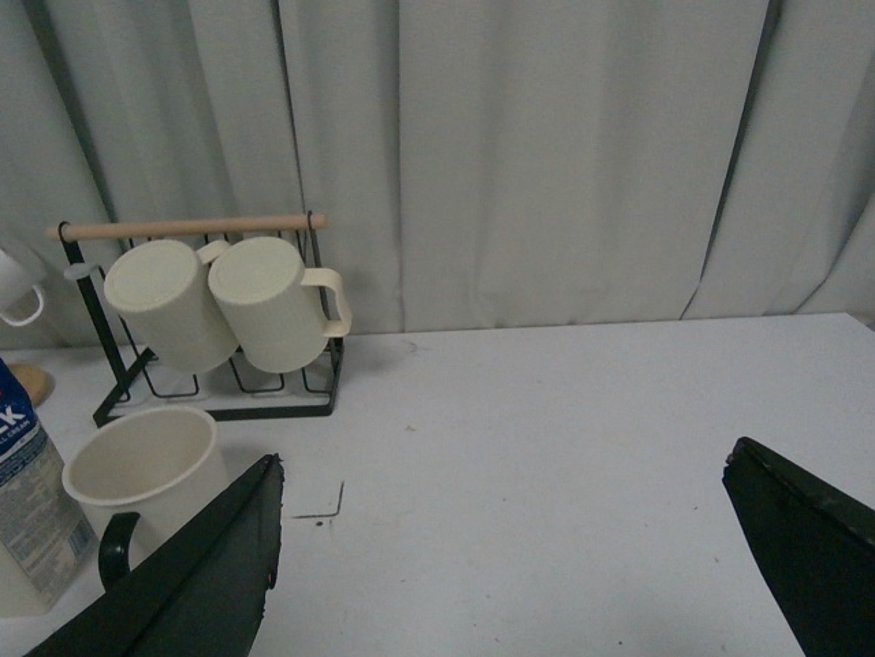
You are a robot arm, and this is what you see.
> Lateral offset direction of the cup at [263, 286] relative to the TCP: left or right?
Left, that's it.
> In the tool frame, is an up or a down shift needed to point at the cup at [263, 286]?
You'd move down.
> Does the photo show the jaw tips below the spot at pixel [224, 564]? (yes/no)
No.
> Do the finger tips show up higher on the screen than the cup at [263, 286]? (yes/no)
No.
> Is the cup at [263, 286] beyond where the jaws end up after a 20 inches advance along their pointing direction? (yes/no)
no
